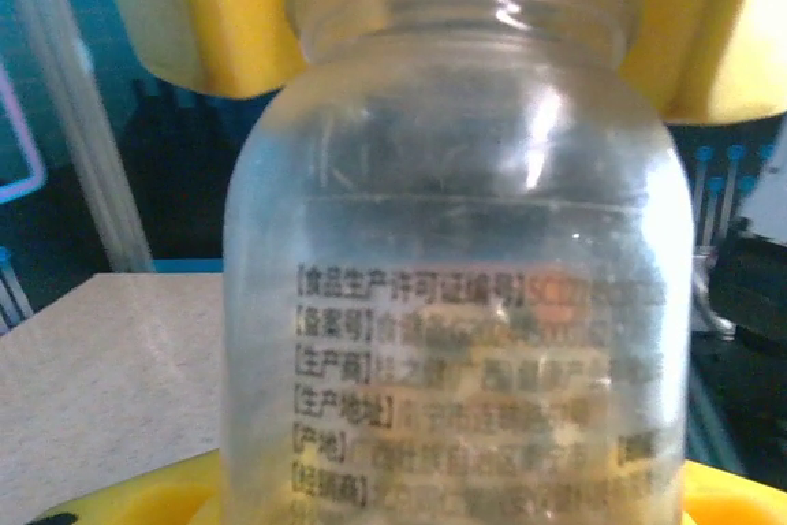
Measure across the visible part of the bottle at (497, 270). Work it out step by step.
Physical size ≈ 5.3 cm
Edges: (226, 270), (690, 270)
Size in pixels = 690 - 226 = 464 px
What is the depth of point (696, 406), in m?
0.426
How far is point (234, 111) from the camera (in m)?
0.702
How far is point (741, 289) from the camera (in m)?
0.361
